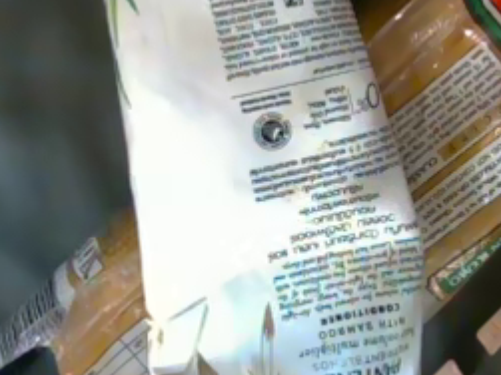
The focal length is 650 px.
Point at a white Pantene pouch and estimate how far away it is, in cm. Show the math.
Pixel: (278, 226)
Edges: (131, 160), (389, 129)
Span in the image = sqrt((389 - 131)^2 + (160 - 129)^2) = 260 px
Actual span: about 6.0 cm
Depth = focal length * actual span / span in the image = 650 * 6.0 / 260 = 15.0 cm
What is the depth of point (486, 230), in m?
0.166
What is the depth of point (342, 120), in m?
0.146
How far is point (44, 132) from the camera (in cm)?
20.1
